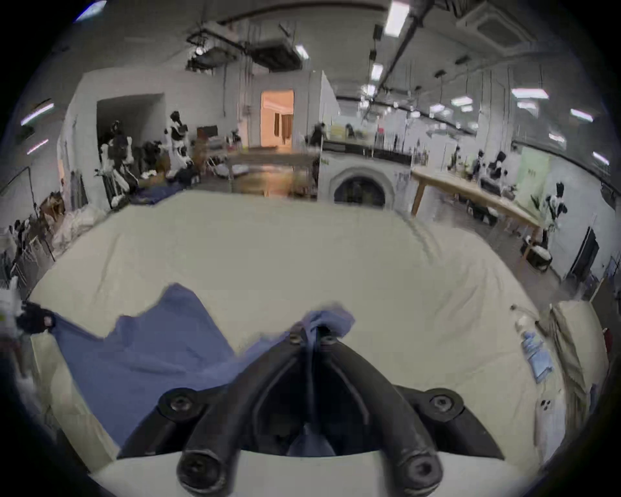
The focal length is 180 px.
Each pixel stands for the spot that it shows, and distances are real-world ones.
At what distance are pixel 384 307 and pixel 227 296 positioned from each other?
34.5cm

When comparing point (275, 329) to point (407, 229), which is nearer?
point (275, 329)

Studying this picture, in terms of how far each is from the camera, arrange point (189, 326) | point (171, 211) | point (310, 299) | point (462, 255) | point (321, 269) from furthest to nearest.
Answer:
point (171, 211), point (462, 255), point (321, 269), point (310, 299), point (189, 326)

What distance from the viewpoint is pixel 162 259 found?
0.431 m

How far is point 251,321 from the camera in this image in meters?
0.323

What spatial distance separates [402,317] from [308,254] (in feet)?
0.991

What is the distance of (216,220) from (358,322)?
627 millimetres

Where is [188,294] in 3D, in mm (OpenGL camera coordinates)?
(-276, -102, -349)

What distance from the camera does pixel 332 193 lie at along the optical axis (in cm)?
121.0

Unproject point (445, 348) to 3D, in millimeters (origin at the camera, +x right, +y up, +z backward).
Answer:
(277, -206, -275)

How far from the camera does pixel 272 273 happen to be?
0.442 meters

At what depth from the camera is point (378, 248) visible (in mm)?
585

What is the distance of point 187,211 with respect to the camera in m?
0.731

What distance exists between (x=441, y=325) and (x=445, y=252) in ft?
1.275

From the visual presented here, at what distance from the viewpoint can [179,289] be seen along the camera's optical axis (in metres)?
0.355

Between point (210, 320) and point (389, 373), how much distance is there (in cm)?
34.3

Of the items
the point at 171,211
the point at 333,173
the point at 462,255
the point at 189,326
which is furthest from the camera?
the point at 333,173

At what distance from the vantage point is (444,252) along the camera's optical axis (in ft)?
1.945

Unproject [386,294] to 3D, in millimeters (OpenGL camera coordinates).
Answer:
(182, -108, -408)

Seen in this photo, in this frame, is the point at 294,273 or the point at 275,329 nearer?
the point at 275,329

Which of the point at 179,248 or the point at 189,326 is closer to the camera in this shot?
the point at 189,326

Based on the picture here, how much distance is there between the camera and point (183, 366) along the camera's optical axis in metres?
0.191

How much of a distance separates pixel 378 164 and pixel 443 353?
3.454 ft
